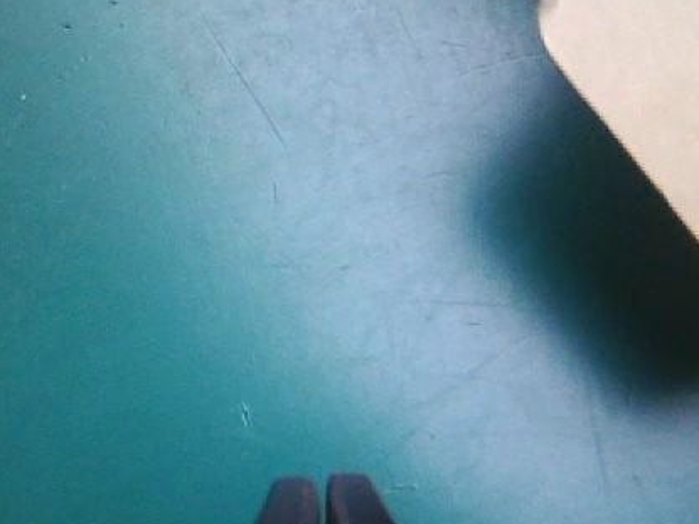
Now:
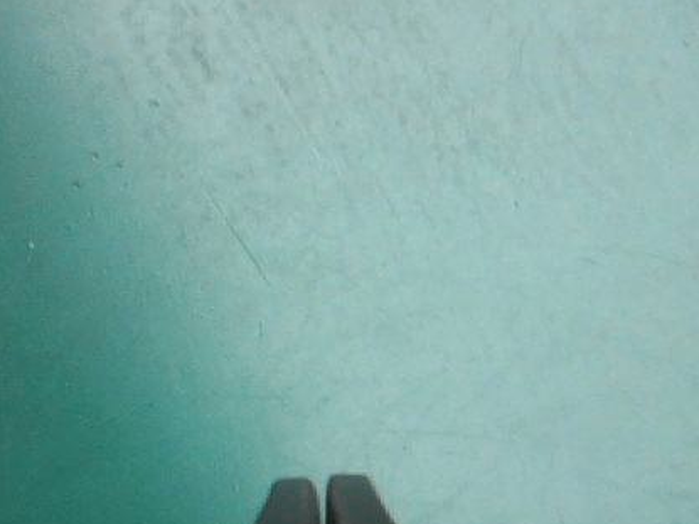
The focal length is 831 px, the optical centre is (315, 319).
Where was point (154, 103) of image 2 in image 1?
out of view
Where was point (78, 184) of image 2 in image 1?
[68, 25]
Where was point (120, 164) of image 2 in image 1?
[113, 1]
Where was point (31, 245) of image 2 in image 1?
[22, 96]
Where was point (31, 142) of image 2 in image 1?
out of view
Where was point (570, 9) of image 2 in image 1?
out of view
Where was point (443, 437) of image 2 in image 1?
[468, 305]
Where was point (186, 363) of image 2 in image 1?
[195, 227]
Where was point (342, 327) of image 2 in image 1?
[362, 188]
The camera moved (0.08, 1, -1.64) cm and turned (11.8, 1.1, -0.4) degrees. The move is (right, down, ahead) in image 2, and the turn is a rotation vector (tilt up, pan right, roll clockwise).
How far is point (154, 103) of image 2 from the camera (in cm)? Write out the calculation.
In image 1: out of view, so can't triangulate
Depth ≈ 29.3 cm
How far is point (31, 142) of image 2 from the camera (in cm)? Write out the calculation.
In image 1: out of view, so can't triangulate
Depth ≈ 29.1 cm
